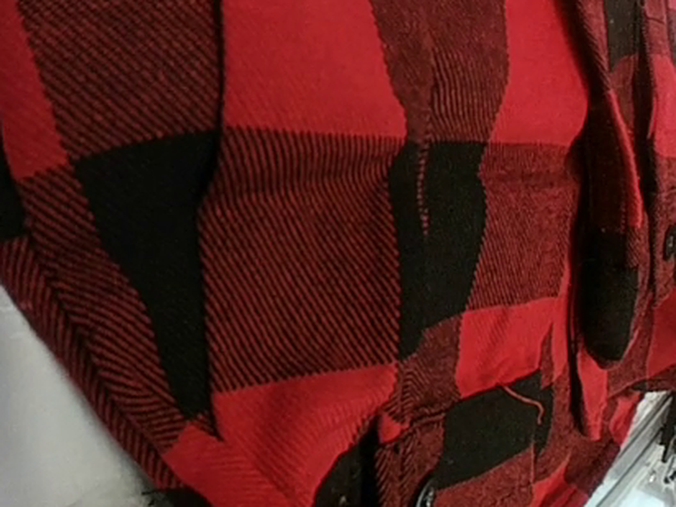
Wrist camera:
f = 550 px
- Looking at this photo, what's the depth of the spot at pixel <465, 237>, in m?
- 0.105 metres
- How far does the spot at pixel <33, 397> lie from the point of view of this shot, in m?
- 0.068 metres
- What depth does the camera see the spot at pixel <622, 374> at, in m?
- 0.195 metres
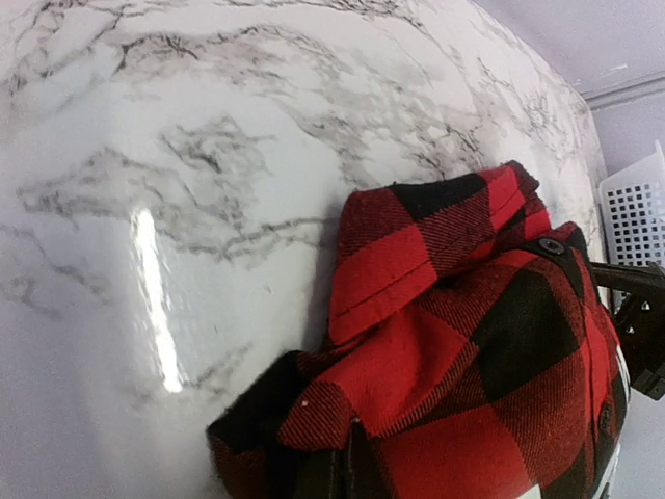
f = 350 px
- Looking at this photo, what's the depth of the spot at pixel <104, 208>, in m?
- 0.074 metres
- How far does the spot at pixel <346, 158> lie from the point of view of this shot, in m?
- 0.122 metres
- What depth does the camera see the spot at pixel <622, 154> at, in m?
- 0.486 metres
